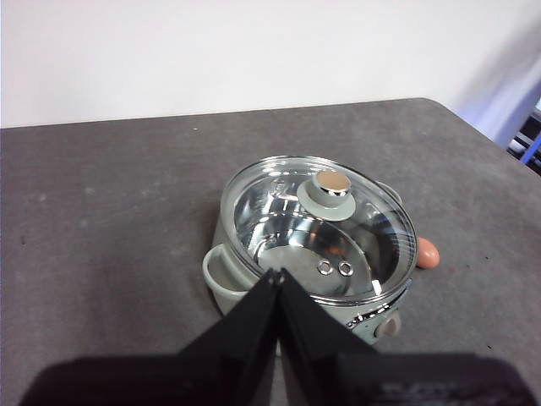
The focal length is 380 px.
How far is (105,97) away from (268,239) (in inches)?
17.24

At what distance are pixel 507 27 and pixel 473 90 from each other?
204 millimetres

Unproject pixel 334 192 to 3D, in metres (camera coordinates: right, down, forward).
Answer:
(0.061, -0.012, 0.409)

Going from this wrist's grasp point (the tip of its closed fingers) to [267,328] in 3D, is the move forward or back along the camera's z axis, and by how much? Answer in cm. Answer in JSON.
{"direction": "back", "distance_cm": 3.0}

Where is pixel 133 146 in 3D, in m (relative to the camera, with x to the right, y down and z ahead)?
(-0.262, -0.104, 0.708)

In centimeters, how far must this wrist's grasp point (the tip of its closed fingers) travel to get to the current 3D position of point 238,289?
27.7

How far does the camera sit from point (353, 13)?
0.850 meters

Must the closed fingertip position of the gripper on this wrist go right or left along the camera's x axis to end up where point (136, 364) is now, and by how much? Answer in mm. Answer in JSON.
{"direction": "left", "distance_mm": 20}

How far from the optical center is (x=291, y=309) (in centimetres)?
9.9

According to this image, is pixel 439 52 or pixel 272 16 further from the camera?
pixel 439 52

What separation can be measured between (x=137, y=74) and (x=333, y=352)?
0.755m

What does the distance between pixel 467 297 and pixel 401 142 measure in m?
0.429

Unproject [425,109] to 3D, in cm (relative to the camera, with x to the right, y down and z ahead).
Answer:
(41.9, -26.5, 108.6)

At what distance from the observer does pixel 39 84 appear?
0.662m

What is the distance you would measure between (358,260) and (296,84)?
52.4 cm

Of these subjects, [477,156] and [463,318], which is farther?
[477,156]

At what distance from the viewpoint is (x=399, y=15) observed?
90.8cm

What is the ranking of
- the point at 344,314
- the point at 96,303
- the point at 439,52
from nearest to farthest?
the point at 344,314 → the point at 96,303 → the point at 439,52

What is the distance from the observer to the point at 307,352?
0.079m

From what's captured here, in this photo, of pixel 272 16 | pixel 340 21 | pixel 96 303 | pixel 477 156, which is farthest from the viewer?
pixel 477 156

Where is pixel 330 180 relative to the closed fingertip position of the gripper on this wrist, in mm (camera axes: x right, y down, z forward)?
(59, -52, 290)

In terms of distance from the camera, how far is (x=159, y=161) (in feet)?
2.273

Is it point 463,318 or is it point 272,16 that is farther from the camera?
point 272,16

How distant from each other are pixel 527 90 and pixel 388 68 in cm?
73.8

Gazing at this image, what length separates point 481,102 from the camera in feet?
4.346

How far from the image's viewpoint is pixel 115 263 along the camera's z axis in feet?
1.692

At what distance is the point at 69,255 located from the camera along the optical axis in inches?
20.11
